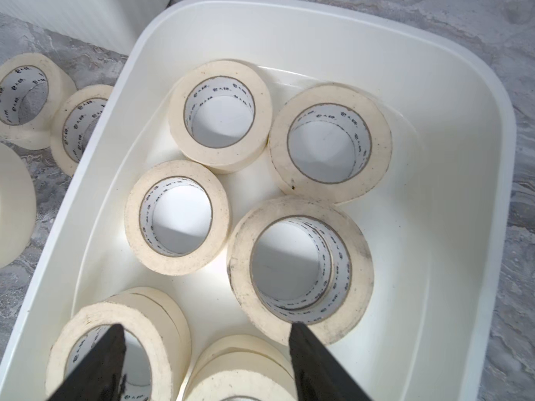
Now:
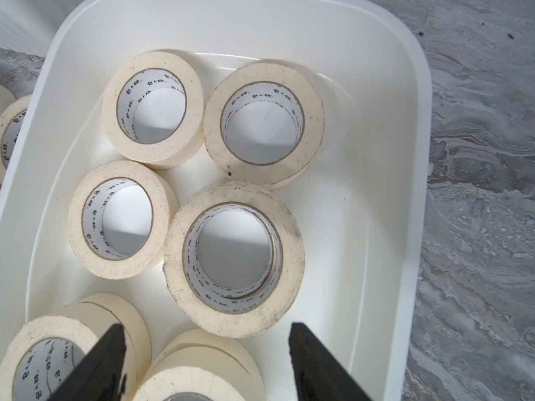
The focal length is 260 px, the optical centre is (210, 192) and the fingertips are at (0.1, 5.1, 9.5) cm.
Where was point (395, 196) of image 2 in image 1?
[468, 231]
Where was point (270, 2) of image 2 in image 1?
[354, 30]
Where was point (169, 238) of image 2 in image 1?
[236, 242]
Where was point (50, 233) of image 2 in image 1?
[107, 221]
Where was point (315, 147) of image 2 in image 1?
[381, 173]
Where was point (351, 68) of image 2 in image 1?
[423, 103]
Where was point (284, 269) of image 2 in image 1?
[352, 287]
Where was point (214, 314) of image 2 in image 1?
[278, 322]
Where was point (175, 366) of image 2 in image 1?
[234, 368]
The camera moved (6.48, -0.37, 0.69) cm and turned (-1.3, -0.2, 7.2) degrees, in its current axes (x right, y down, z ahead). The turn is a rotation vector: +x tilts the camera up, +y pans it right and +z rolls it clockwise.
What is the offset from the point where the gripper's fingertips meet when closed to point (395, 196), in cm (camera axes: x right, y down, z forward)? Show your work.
In image 1: (468, 231)
Lens distortion: small
Without the rotation = (468, 231) rotated by (1.3, 0.2, -7.2) degrees = (472, 192)
Shift in x = 472 - 395 = 77 px
Pixels from centre = 472 - 210 = 262 px
Depth = (focal length * move right - pixels from centre * move ahead) / shift = (260 * 6.48 - 262 * 0.69) / 77 = (1684.8 - 180.78) / 77 = 1504.02 / 77 = 19.5 cm
Right of the camera = (x - centre x) * depth / focal length = (395 - 210) * 19.5 / 260 = 13.9 cm
Down from the camera = (y - centre y) * depth / focal length = (196 - 192) * 19.5 / 260 = 0.3 cm
Offset = (right, down, depth) - fingertips = (13.9, 0.3, 19.5) - (0.1, 5.1, 9.5) = (13.8, -4.8, 10.0) cm
Between the fingers? no
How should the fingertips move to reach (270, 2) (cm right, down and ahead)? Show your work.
In image 1: (354, 30)
Lens distortion: small
Without the rotation = (354, 30) rotated by (1.3, 0.2, -7.2) degrees = (335, 4)
Shift in x = 335 - 270 = 65 px
Pixels from centre = 335 - 210 = 125 px
Depth = (focal length * move right - pixels from centre * move ahead) / shift = (260 * 6.48 - 125 * 0.69) / 65 = (1684.8 - 86.25) / 65 = 1598.55 / 65 = 24.6 cm
Right of the camera: about 5.7 cm
Down from the camera: about -16.8 cm
Offset = (right, down, depth) - fingertips = (5.7, -16.8, 24.6) - (0.1, 5.1, 9.5) = (5.6, -21.9, 15.1) cm
Between the fingers? no
